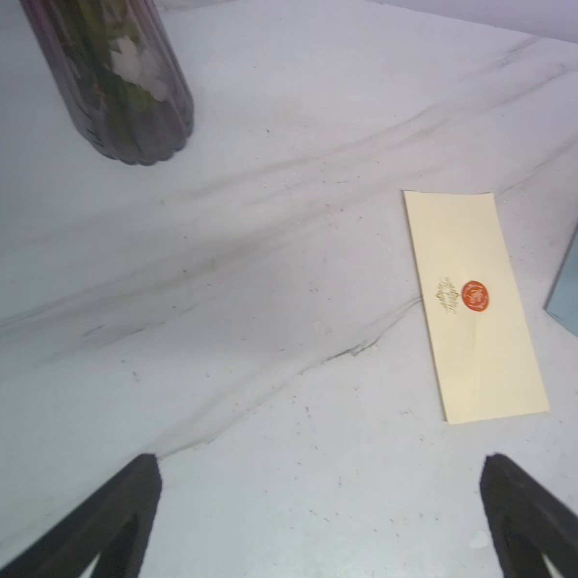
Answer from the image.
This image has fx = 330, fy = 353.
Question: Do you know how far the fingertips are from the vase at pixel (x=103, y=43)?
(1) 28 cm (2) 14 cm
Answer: (1) 28 cm

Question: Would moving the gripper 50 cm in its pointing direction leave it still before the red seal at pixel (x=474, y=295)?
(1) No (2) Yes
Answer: (1) No

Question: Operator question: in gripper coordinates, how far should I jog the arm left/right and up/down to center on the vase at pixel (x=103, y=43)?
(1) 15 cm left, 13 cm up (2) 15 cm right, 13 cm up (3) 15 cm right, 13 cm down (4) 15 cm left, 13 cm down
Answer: (1) 15 cm left, 13 cm up

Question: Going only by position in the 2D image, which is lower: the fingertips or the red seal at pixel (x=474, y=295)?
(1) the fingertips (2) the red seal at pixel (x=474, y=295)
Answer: (1) the fingertips

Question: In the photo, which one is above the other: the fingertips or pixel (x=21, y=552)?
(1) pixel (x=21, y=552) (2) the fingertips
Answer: (2) the fingertips

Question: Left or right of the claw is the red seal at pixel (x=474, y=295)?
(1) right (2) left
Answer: (1) right

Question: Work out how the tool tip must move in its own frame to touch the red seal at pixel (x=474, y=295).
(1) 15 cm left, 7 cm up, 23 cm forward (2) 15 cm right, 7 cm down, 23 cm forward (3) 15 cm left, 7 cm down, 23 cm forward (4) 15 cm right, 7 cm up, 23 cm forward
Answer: (2) 15 cm right, 7 cm down, 23 cm forward

